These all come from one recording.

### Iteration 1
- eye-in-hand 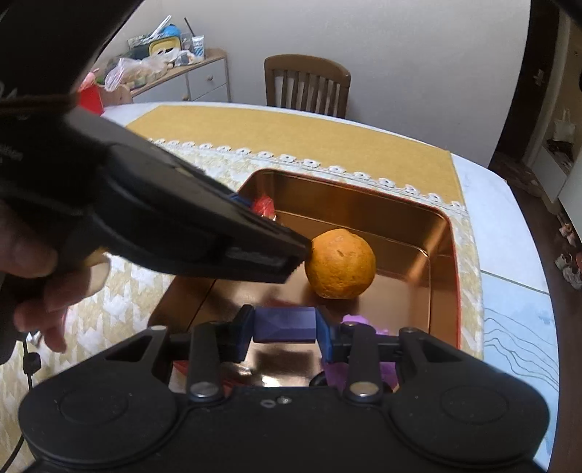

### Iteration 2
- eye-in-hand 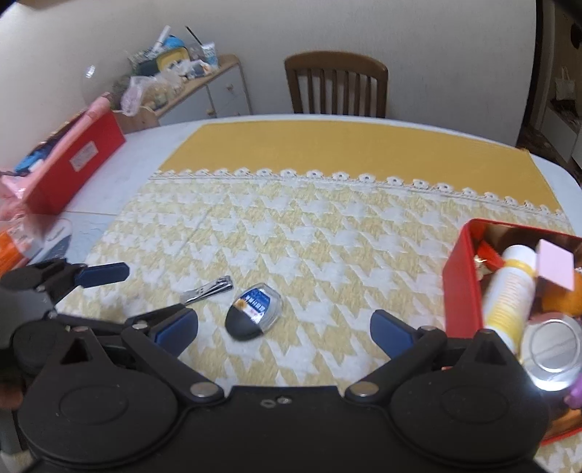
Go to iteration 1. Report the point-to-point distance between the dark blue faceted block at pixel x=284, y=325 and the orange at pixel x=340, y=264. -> Close to 68 millimetres.
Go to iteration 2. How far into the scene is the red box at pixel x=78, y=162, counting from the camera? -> Looks like 465 millimetres.
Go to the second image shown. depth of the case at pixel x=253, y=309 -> I'd say 221 millimetres.
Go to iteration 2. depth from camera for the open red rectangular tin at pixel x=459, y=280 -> The open red rectangular tin at pixel x=459, y=280 sits about 179 millimetres away.
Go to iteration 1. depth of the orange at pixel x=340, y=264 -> The depth is 181 millimetres.
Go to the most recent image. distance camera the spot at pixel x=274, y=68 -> 969 millimetres.
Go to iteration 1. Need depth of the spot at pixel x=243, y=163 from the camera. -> Somewhere near 364 millimetres.
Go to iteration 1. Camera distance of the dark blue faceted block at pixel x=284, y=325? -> I'd estimate 131 millimetres.
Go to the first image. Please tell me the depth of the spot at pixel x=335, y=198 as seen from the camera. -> I'd estimate 243 millimetres.
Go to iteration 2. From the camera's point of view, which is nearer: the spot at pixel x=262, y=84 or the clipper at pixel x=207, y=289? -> Should be the clipper at pixel x=207, y=289.
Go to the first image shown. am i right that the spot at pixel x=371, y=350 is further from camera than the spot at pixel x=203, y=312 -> Nope.
